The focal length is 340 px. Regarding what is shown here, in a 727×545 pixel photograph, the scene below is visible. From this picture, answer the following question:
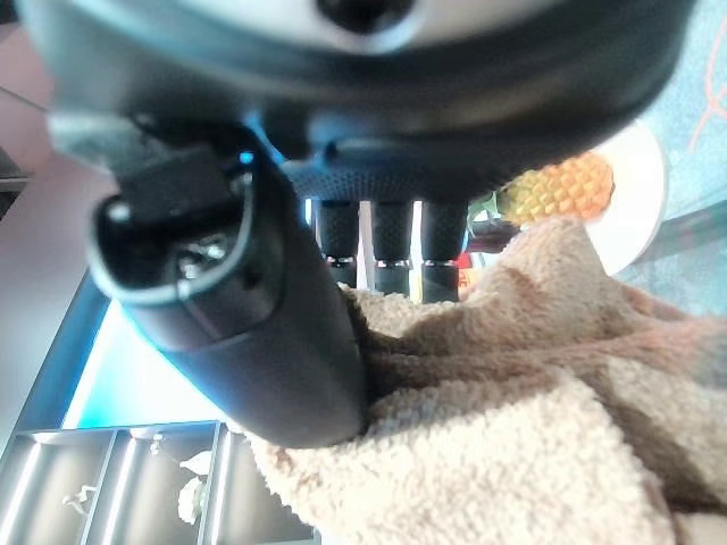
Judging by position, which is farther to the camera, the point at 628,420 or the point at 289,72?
the point at 628,420

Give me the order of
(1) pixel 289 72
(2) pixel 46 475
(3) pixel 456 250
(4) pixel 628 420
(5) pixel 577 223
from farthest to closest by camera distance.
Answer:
(2) pixel 46 475
(3) pixel 456 250
(5) pixel 577 223
(4) pixel 628 420
(1) pixel 289 72

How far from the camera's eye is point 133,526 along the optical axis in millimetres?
847

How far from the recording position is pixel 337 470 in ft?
0.236

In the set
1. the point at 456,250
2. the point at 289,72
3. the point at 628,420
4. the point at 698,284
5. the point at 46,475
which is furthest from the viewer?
the point at 46,475

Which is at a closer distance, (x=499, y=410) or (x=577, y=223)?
(x=499, y=410)

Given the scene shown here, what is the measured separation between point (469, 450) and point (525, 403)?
0.044ft

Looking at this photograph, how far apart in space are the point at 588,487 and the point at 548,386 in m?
0.017

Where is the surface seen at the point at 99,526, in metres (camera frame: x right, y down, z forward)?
(-0.644, 0.596, 0.821)

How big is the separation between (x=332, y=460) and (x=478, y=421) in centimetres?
3.2

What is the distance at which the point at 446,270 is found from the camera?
0.447 feet

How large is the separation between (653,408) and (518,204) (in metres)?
0.338

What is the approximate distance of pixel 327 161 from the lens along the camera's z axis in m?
0.064

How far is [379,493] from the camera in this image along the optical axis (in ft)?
0.221

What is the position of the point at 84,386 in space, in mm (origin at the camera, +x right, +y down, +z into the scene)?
(-799, 301, 977)

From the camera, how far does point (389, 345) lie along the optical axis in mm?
78

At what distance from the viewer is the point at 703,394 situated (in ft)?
0.204

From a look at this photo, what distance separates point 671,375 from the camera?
0.065 metres

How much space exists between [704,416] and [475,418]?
0.132 feet

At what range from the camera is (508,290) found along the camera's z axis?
78mm

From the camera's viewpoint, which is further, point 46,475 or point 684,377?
point 46,475

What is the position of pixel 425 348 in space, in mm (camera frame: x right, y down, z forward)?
(14, 15, 76)
